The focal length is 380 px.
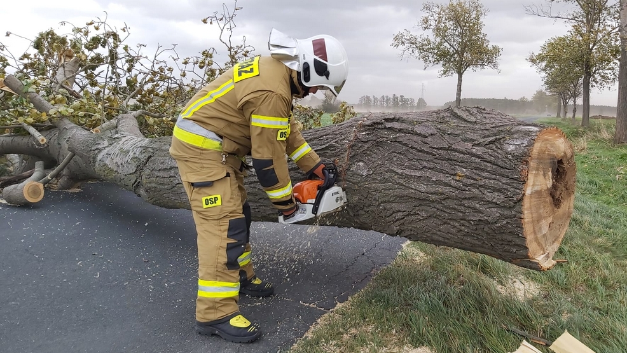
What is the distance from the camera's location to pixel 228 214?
232 centimetres

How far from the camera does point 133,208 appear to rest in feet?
14.4

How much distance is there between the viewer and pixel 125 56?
5.39 meters

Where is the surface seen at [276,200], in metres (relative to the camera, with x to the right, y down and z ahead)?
(-0.23, 0.15, 2.37)

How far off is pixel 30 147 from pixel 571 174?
5.88 meters

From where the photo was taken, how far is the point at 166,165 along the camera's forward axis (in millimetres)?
3365

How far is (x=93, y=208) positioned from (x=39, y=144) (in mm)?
1455

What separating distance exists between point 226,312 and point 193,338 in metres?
0.29

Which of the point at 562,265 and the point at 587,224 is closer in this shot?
the point at 562,265

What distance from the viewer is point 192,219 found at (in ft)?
14.2

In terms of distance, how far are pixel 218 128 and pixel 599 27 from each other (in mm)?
16803

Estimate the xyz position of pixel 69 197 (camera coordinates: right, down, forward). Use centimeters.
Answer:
(-289, 25, 448)

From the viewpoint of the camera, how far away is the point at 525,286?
3.08 m

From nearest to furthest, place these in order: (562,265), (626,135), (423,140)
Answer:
(423,140)
(562,265)
(626,135)

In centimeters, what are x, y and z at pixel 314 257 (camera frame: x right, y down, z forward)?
(1, 78, 366)

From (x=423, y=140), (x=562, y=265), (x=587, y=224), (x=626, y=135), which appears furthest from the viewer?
(x=626, y=135)

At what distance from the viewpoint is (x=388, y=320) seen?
2514 mm

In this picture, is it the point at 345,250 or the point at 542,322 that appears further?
the point at 345,250

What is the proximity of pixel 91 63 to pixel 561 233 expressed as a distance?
5935 mm

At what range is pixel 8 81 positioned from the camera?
176 inches

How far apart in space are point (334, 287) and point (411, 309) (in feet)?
2.32

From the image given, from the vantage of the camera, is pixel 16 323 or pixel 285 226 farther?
pixel 285 226

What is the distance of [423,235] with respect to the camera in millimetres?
2426
